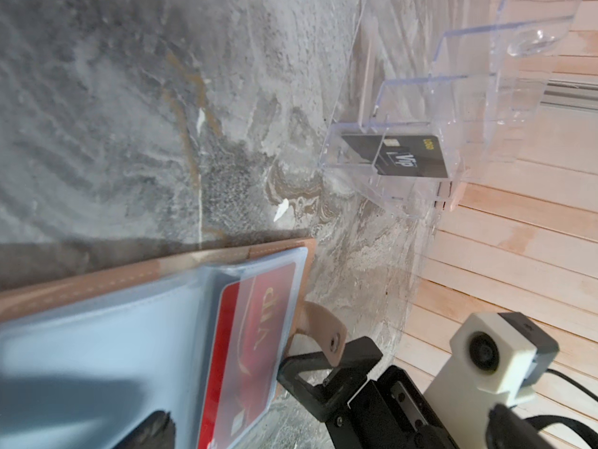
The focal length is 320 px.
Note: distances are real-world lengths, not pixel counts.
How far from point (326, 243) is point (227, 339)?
9.8 centimetres

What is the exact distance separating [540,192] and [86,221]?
0.804m

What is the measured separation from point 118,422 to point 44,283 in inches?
1.92

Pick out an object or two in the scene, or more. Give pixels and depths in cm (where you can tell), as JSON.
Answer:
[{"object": "black card", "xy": [408, 157], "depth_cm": 19.8}, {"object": "clear acrylic rack", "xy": [449, 71]}]

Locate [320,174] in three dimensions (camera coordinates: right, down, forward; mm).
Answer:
(13, -26, 181)

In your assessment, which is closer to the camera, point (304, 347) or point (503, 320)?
point (503, 320)

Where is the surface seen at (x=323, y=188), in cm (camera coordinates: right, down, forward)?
(1.5, -1.9, 18.8)

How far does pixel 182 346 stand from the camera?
0.394 feet

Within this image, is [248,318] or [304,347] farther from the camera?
[304,347]

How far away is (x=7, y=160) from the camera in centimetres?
7.3

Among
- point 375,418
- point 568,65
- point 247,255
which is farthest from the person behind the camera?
point 568,65

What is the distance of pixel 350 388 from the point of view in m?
0.206

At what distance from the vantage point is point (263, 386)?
178 millimetres

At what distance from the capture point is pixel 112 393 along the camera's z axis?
0.327 ft

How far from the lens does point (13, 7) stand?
68 mm

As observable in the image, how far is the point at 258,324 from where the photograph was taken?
15.1cm

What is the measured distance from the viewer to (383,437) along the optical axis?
0.191 metres

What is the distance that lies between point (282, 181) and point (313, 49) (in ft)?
0.185
